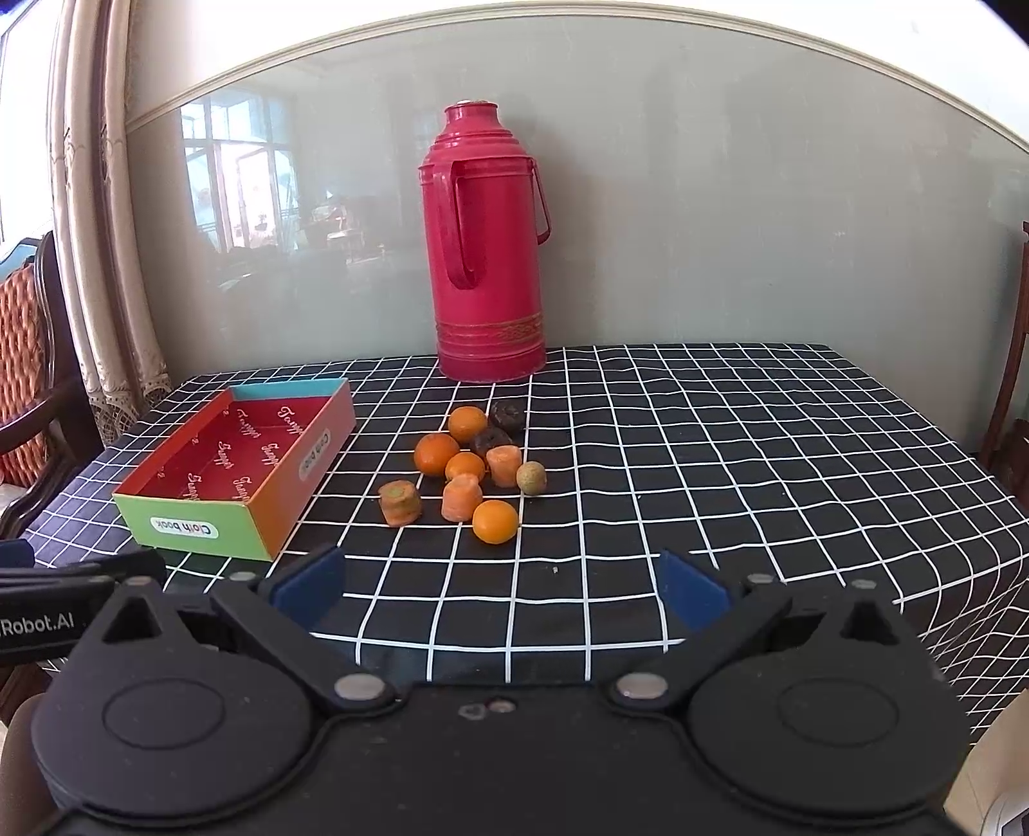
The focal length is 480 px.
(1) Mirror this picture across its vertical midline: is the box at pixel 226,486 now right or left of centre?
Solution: Right
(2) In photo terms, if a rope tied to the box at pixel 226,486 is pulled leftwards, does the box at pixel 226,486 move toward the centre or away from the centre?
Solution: Away from the centre
